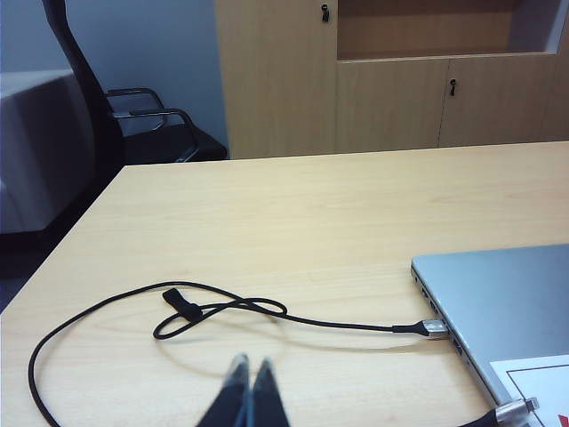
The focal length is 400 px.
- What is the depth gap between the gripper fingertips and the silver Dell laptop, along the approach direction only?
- 19.0 cm
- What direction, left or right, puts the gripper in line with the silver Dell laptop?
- Right
